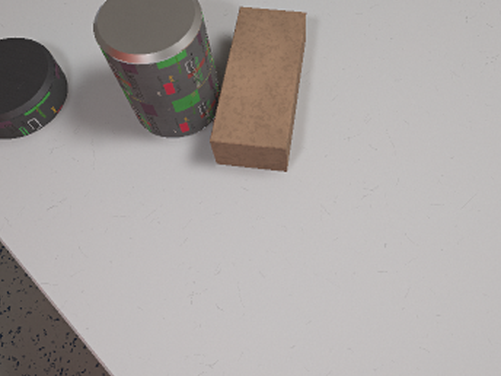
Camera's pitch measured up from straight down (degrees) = 23
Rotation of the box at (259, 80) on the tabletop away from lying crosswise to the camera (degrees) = 81
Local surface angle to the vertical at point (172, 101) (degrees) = 0
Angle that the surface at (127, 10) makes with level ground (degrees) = 0
